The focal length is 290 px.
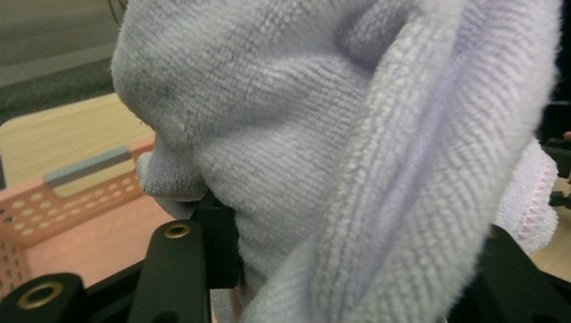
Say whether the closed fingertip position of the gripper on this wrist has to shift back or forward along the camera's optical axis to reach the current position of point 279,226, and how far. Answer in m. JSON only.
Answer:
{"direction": "back", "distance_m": 0.038}

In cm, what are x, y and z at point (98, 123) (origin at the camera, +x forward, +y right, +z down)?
(42.9, -27.6, -5.7)

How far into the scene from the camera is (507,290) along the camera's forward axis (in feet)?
0.185

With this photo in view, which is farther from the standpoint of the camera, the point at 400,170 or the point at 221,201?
the point at 221,201

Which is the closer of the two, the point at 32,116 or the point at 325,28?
the point at 325,28

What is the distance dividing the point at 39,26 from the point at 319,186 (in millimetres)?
1571

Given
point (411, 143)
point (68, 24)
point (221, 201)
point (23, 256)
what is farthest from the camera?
point (68, 24)

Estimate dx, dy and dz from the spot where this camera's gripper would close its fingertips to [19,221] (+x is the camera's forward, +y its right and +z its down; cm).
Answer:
(18.2, -28.0, 5.3)

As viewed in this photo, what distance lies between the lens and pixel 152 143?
33.0cm

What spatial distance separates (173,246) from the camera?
0.070 m

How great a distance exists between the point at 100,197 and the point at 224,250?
322 millimetres

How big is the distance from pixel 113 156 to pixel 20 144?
19.0cm

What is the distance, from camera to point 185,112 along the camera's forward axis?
76 millimetres

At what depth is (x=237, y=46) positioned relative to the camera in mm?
69

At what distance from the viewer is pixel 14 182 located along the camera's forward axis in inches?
14.24

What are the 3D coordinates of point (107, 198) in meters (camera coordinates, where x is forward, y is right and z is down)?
(0.345, -0.212, 0.044)

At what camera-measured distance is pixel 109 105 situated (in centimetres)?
44.9

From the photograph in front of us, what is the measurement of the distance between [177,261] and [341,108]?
2.01 inches

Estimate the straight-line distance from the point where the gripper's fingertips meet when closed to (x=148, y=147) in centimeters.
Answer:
27.1

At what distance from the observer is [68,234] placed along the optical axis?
0.336 metres

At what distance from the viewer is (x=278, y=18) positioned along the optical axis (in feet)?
0.212

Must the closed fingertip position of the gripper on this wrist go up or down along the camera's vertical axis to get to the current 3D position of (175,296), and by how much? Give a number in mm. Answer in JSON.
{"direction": "down", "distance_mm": 19}

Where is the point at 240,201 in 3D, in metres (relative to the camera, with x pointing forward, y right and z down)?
(0.077, -0.012, 0.010)

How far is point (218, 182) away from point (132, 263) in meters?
0.317

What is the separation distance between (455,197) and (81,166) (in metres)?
0.343

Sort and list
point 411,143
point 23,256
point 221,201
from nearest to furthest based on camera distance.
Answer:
1. point 411,143
2. point 221,201
3. point 23,256
